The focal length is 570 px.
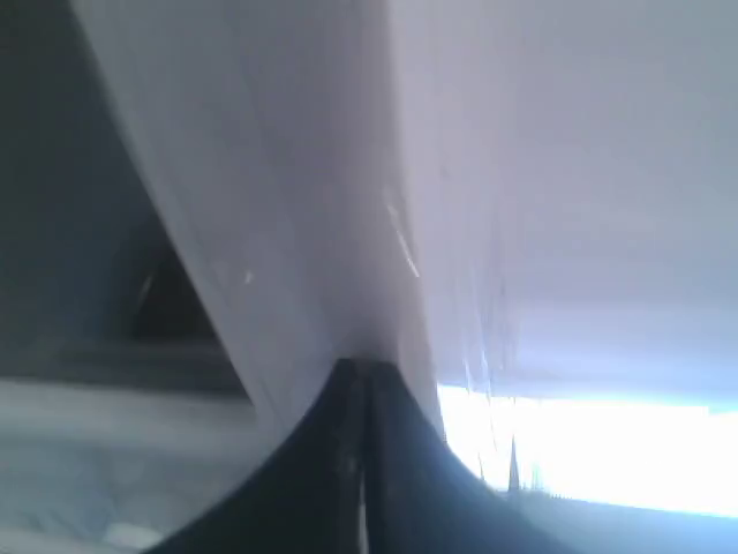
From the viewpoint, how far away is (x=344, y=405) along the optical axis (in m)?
0.095

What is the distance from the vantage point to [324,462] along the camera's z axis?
79 millimetres

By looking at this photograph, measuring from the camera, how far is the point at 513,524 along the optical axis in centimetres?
6.5

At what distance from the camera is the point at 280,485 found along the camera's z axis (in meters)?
0.072

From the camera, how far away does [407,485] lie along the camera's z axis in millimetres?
75

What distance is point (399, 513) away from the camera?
0.070m

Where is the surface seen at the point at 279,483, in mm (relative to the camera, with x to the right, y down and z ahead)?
(-11, 29, 73)

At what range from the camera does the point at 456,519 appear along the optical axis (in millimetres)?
65

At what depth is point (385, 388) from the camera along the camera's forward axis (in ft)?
0.335

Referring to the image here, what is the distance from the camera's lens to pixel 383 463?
0.281 ft

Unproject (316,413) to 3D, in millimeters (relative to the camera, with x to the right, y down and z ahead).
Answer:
(-8, 26, 92)

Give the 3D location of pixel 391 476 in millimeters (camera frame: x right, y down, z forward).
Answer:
(3, 31, 80)

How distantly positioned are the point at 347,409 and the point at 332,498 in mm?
23
